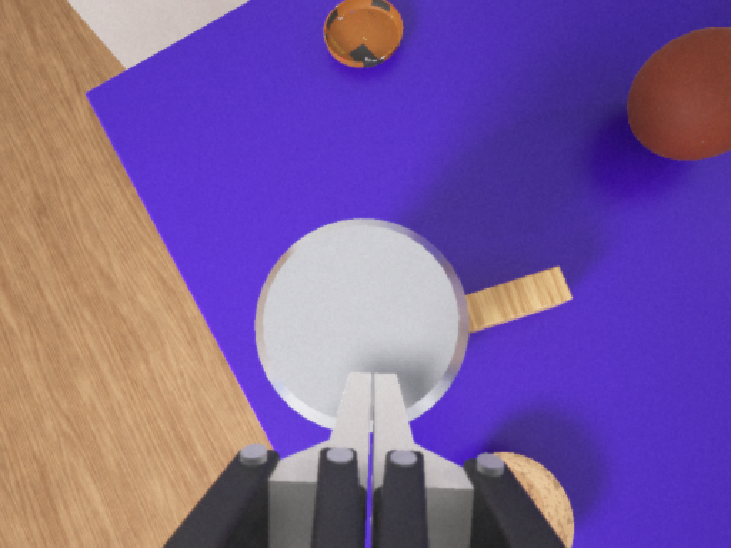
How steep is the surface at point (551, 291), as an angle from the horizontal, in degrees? 0°
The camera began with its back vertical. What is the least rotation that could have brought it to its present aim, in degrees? 76°
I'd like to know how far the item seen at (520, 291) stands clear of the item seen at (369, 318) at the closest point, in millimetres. 8 mm
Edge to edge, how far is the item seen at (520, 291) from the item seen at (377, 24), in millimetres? 164 mm
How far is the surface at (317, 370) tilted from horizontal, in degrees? 0°
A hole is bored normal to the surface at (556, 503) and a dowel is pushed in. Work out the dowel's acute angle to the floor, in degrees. 20°
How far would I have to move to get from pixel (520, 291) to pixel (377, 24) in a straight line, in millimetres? 204 mm
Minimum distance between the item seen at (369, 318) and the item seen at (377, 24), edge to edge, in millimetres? 142 mm
